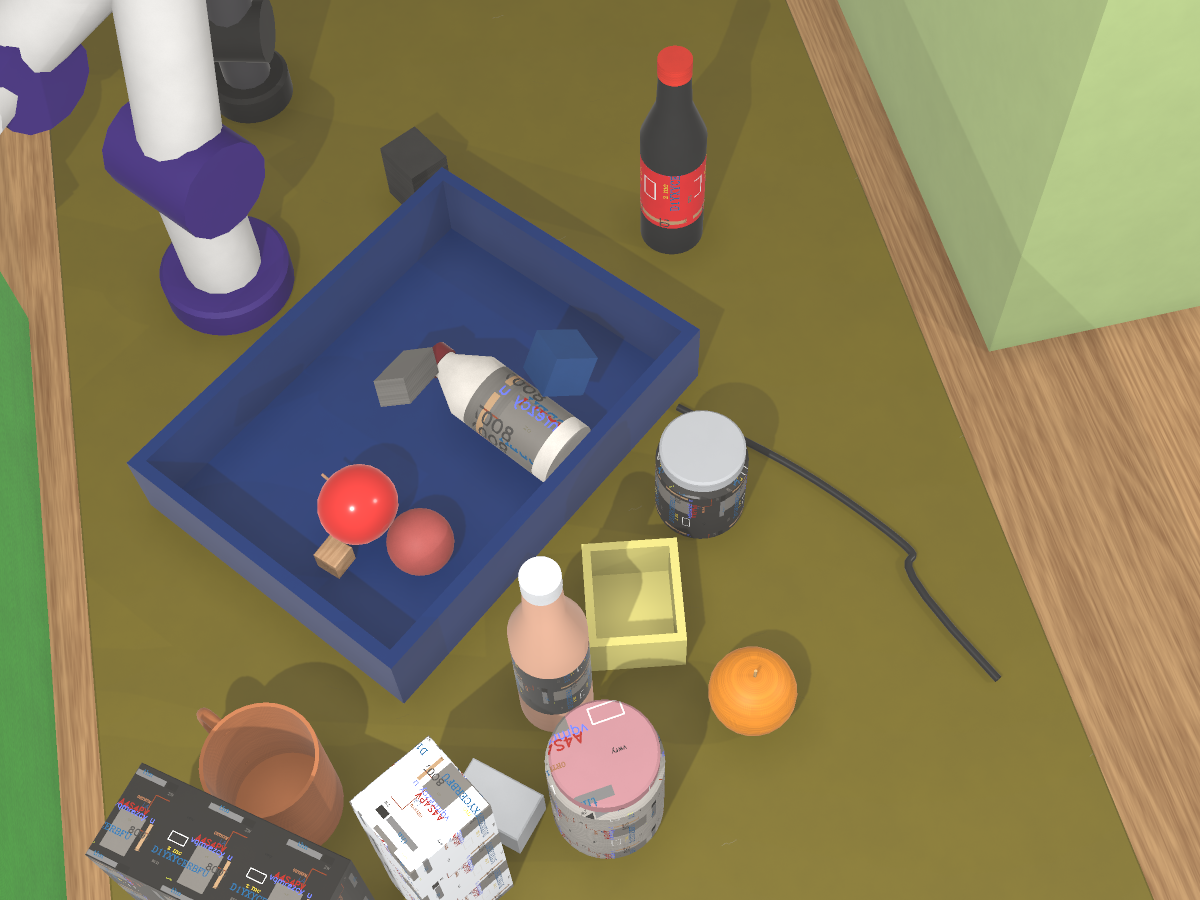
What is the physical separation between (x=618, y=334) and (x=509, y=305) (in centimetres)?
10.8

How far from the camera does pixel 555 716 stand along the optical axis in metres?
1.246

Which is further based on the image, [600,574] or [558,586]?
[600,574]

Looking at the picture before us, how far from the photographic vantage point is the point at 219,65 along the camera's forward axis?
1601 millimetres

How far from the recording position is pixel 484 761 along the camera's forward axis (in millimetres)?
1266

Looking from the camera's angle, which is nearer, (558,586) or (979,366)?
(558,586)

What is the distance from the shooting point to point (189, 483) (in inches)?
55.00

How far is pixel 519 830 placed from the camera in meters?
1.200

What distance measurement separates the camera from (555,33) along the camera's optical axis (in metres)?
1.658

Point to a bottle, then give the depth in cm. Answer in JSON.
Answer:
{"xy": [673, 159], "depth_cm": 139.1}

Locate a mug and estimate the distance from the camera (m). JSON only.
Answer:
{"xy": [272, 769], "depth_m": 1.263}

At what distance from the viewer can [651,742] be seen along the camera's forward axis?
1.138m

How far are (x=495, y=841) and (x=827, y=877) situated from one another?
0.908ft

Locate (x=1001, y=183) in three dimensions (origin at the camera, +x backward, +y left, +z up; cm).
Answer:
(-211.4, -53.6, 35.6)

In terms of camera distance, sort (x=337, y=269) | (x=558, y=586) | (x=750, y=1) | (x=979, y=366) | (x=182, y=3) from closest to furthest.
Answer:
(x=558, y=586) < (x=182, y=3) < (x=337, y=269) < (x=750, y=1) < (x=979, y=366)

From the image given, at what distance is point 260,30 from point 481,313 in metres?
0.351

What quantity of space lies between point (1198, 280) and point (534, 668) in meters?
1.481

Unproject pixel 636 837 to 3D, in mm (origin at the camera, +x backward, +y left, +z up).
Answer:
(-1190, -27, -291)

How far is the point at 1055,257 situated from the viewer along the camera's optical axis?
6.964 feet
